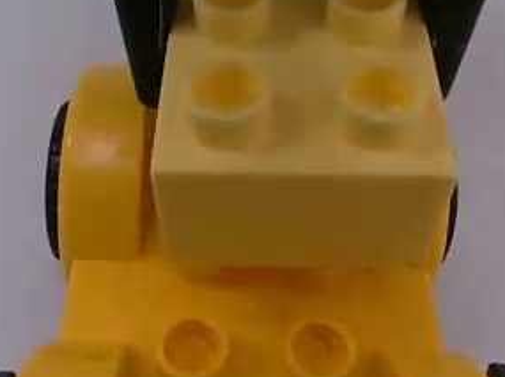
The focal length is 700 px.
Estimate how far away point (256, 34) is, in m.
0.09
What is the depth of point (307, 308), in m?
0.09
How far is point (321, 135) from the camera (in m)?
0.08
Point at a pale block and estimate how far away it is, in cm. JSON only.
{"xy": [302, 174], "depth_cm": 7.6}
